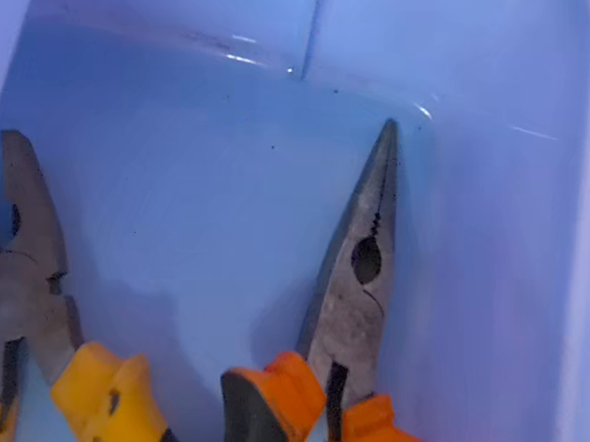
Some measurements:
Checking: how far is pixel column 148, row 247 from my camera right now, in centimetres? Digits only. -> 16.2
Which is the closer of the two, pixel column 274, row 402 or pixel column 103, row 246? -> pixel column 274, row 402
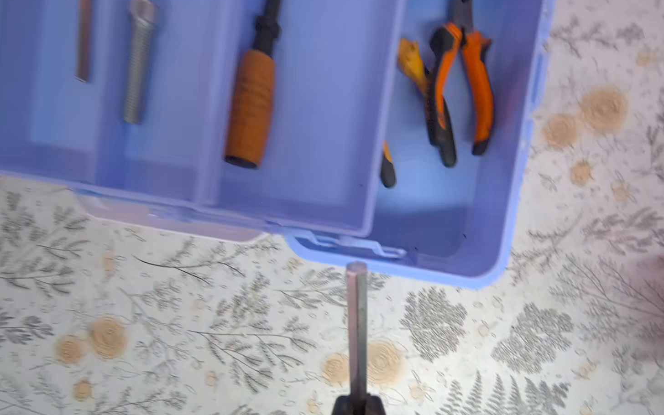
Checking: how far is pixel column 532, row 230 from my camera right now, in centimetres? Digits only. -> 25.8
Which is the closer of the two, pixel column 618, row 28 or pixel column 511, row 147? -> pixel column 511, row 147
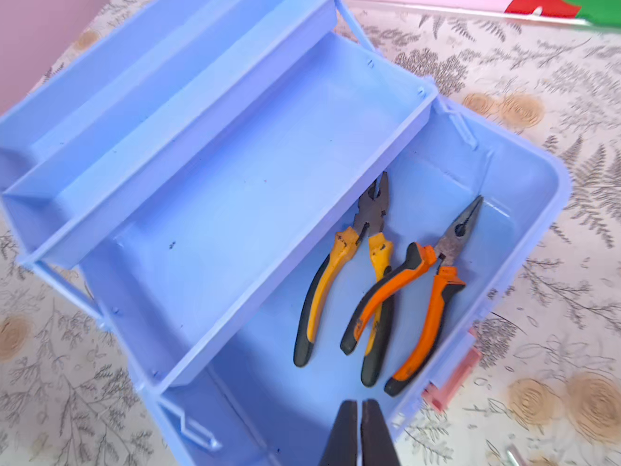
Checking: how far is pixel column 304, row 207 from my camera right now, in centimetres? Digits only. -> 21.3
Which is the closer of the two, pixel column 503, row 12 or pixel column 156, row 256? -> pixel column 156, row 256
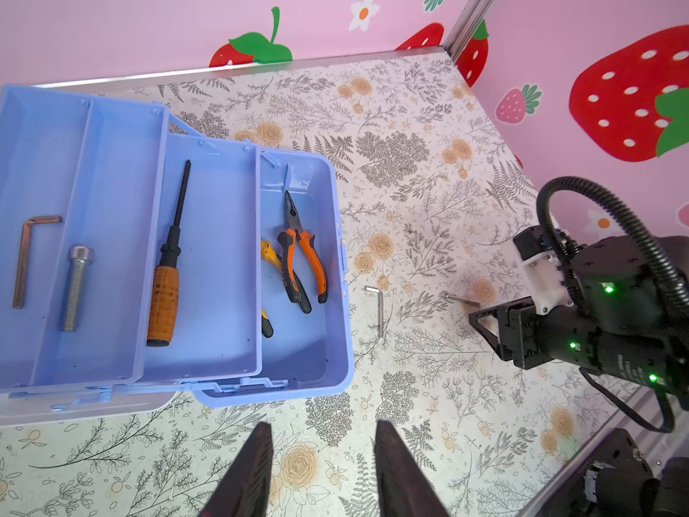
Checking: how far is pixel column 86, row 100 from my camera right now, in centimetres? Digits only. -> 24.4
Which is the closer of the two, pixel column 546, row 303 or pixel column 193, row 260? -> pixel column 193, row 260
